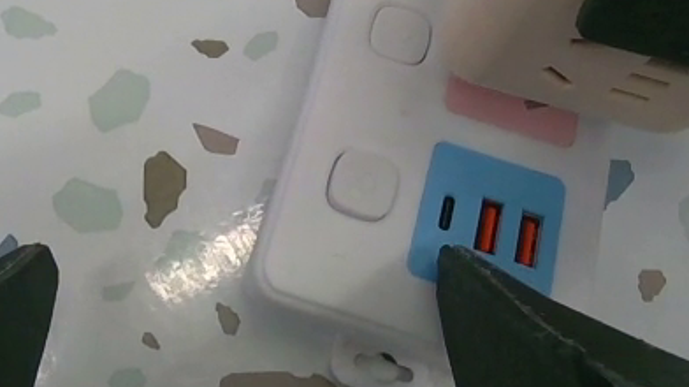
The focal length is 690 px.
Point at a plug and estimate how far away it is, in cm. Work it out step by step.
Location: (500, 208)
Edge pixels: (420, 207), (557, 239)
Apparent size = sqrt((557 - 420)^2 + (239 - 207)^2) = 141 px
Actual size ≈ 3.3 cm
Distance from the camera = focal length * actual size / apparent size = 690 * 3.3 / 141 = 16.1 cm
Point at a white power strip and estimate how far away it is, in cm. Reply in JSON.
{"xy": [331, 255], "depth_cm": 15.2}
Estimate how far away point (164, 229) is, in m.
0.180
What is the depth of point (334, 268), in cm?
15.1
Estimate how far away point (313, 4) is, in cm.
20.7
